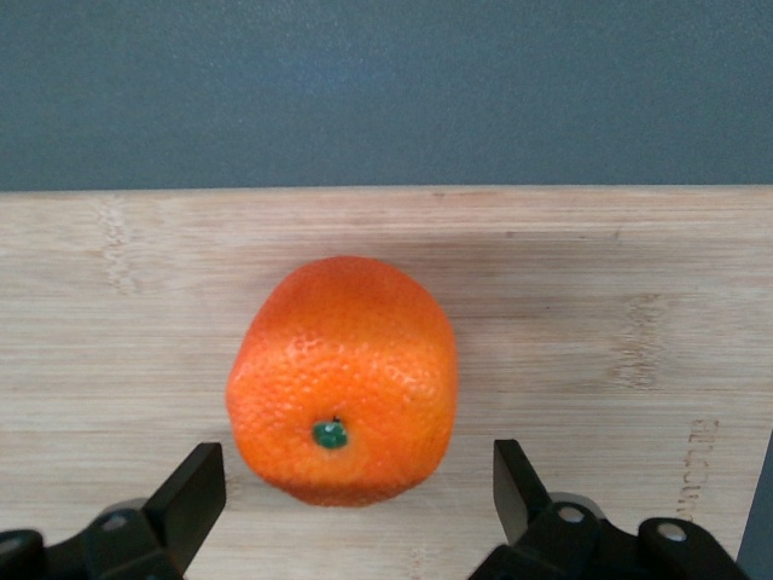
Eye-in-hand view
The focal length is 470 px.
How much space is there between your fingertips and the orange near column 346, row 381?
Distance is 6.6 centimeters.
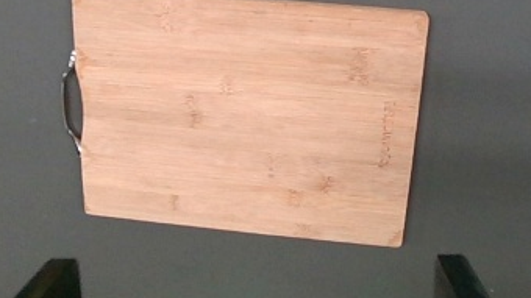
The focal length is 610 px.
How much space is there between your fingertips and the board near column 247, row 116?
Distance is 41.8 centimeters.
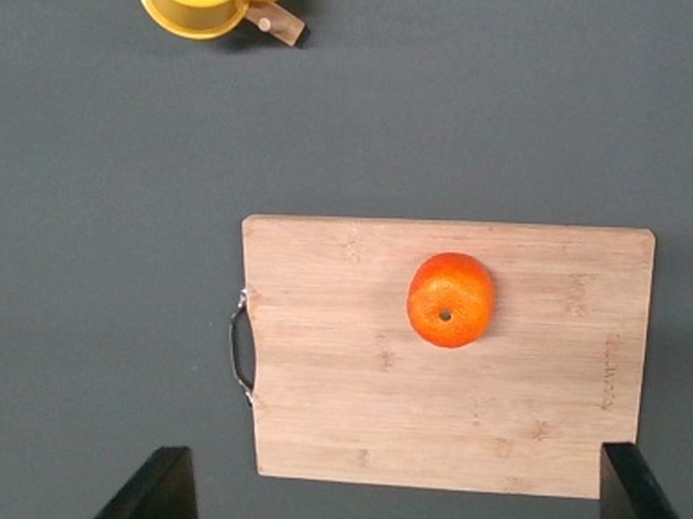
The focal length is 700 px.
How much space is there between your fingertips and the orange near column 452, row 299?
Distance is 34.3 centimeters.
